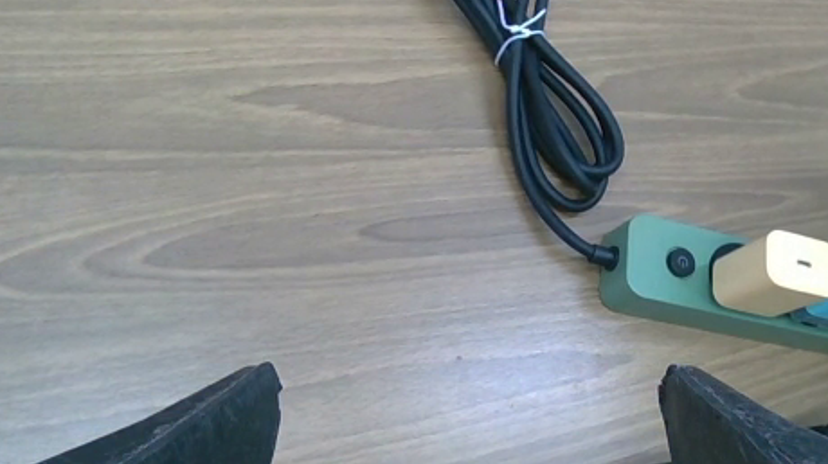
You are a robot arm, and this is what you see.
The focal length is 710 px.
The green power strip lies roughly 21.3 centimetres from the fingertips.
